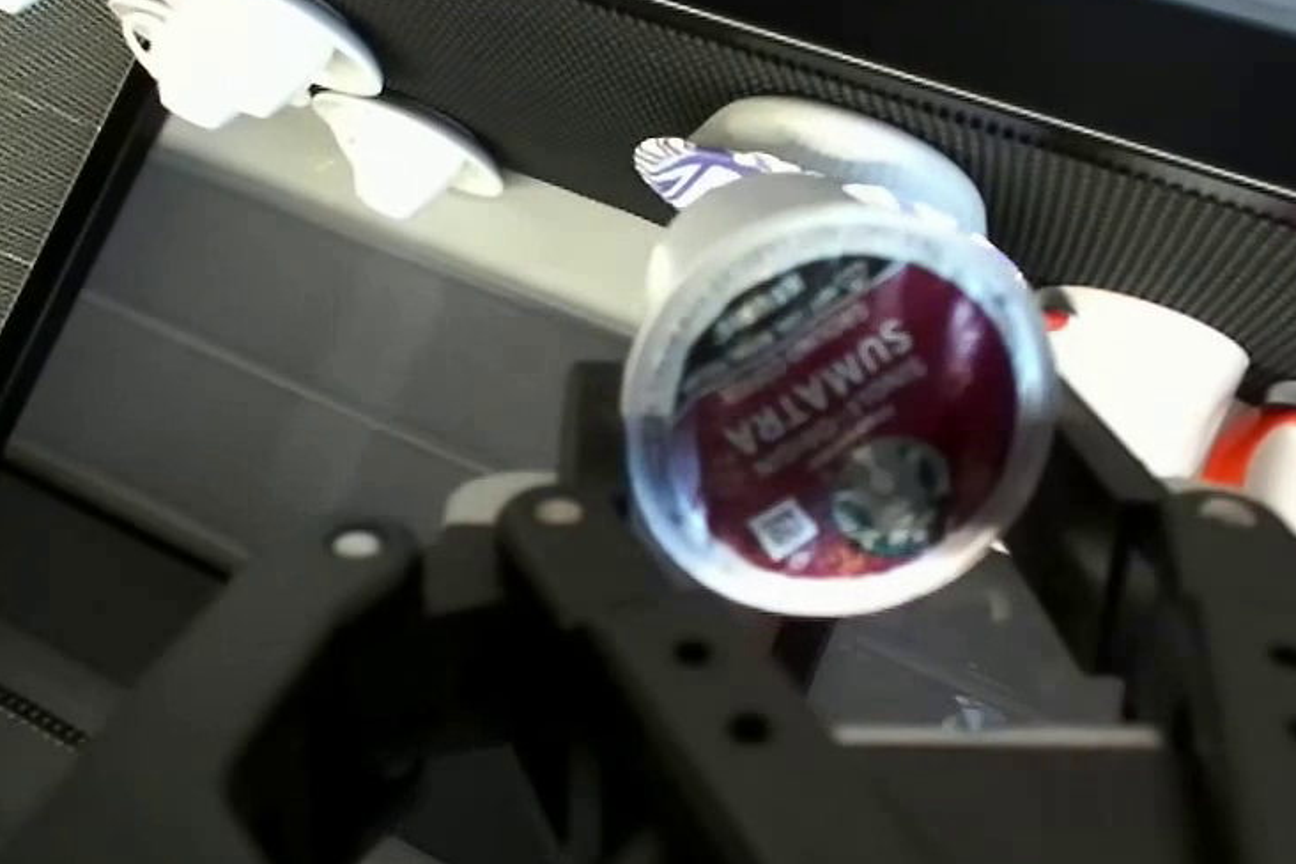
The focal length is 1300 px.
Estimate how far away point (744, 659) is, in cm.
9.5
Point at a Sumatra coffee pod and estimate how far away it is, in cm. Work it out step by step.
Location: (838, 376)
Opposite edges: (635, 344), (1037, 476)
Size in pixels = √((1037 - 635)² + (476 - 344)²) = 423 px
Actual size ≈ 5.0 cm
Distance from the camera = focal length × actual size / size in pixels = 1300 × 5.0 / 423 = 15.4 cm
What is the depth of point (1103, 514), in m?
0.13
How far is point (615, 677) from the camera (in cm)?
9.4
